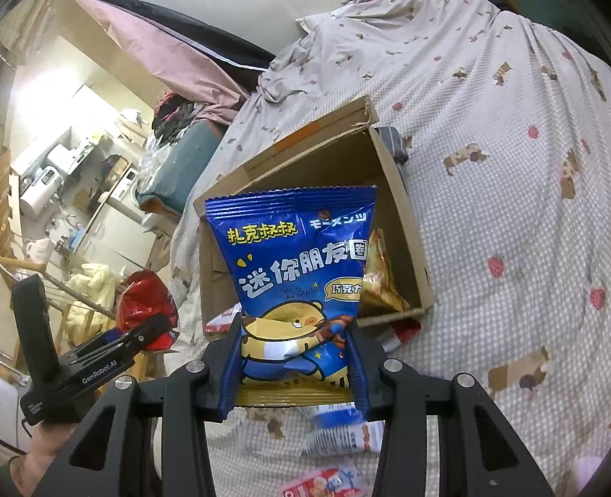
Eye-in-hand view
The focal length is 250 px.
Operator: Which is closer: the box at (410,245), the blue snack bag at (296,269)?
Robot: blue snack bag
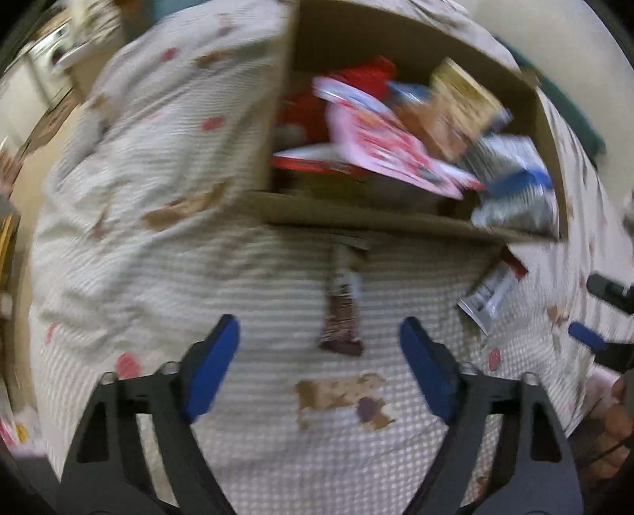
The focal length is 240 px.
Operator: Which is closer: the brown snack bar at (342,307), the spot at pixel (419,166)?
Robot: spot at pixel (419,166)
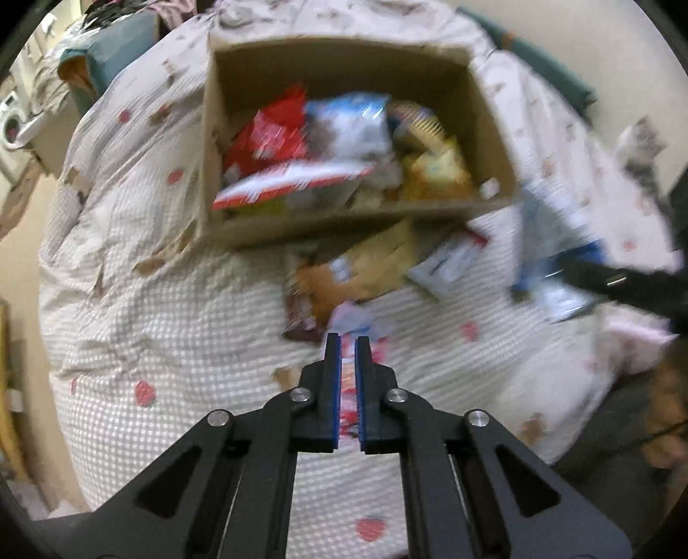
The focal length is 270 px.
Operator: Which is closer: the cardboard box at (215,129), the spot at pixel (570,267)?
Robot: spot at pixel (570,267)
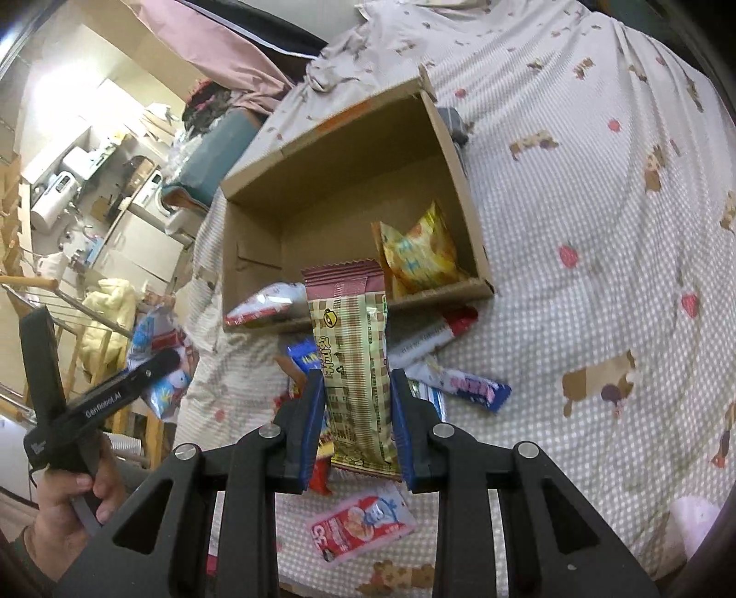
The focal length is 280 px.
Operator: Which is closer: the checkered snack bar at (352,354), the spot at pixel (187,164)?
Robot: checkered snack bar at (352,354)
